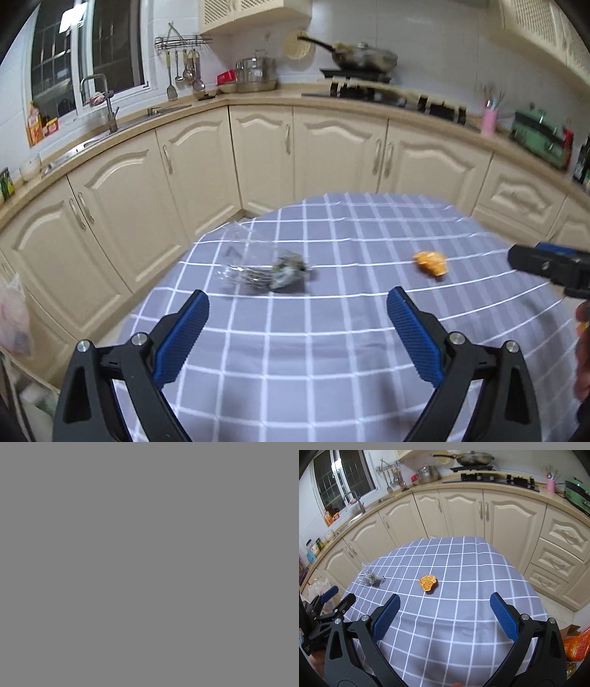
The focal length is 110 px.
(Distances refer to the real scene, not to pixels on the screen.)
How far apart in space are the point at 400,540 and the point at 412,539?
0.167m

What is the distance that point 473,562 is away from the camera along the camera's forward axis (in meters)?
0.241

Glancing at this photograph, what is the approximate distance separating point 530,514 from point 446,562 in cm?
59.1

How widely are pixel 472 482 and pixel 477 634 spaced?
0.804 m

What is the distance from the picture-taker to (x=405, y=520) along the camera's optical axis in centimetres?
113.1

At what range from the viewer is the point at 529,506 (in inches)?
17.10

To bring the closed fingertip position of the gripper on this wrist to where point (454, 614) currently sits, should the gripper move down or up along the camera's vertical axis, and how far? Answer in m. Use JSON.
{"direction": "down", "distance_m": 0.050}

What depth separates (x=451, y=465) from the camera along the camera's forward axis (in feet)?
3.390

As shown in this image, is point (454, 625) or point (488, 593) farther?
point (488, 593)

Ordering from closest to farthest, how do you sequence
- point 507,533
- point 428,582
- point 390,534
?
point 428,582
point 507,533
point 390,534

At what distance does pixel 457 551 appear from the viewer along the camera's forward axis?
0.277 m

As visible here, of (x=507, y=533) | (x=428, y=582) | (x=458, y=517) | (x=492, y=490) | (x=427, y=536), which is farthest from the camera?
(x=427, y=536)

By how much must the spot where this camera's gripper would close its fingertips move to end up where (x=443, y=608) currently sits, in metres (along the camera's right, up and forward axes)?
(-0.004, -0.044, 0.056)

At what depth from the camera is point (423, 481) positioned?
117.8 cm

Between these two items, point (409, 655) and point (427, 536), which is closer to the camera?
point (409, 655)

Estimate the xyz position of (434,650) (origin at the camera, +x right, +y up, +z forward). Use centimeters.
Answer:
(-1.8, -13.8, 13.6)

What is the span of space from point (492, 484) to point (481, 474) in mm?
185

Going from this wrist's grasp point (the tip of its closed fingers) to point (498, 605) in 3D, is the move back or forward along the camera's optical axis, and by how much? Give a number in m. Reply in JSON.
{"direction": "back", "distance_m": 0.038}

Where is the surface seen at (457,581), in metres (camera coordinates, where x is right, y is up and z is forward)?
(0.024, -0.037, 0.218)

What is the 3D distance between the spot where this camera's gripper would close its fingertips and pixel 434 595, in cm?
8.5

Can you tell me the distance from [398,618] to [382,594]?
8.2 centimetres

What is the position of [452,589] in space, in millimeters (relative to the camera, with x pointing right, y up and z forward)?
(13, -51, 208)

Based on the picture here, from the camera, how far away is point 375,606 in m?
0.211

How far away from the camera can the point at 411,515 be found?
1160 mm

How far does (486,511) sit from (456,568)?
0.615 m

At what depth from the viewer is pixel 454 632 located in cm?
15.3

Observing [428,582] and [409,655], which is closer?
[409,655]
